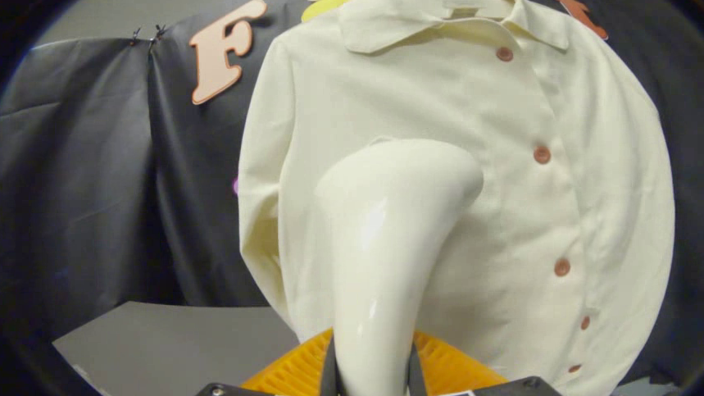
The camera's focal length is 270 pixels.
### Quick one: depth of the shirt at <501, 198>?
Approximately 16.0 cm

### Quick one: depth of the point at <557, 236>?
Approximately 15.1 cm

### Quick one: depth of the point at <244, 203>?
Approximately 19.2 cm

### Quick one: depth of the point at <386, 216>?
Approximately 11.6 cm

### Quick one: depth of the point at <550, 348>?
Approximately 14.0 cm

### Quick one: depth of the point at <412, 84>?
Approximately 16.9 cm

